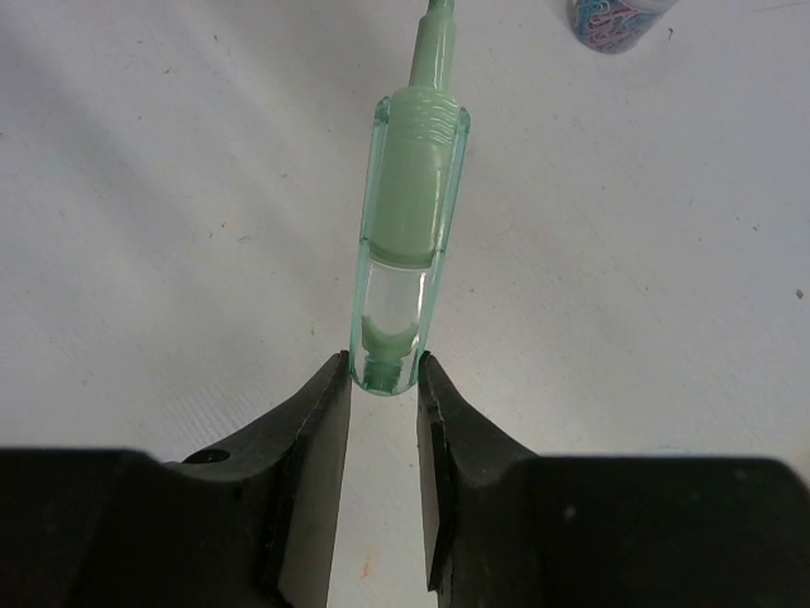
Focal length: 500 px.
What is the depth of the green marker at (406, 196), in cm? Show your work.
Actual size: about 2.5 cm
Edge pixels: (366, 191), (454, 202)
Size in the image = sqrt((454 - 366)^2 + (202 - 191)^2) = 89 px
Distance from the camera = focal length * actual size / size in the image = 500 * 2.5 / 89 = 14.0 cm
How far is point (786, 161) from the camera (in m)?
0.354
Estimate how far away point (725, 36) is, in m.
0.357
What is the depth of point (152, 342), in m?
0.273
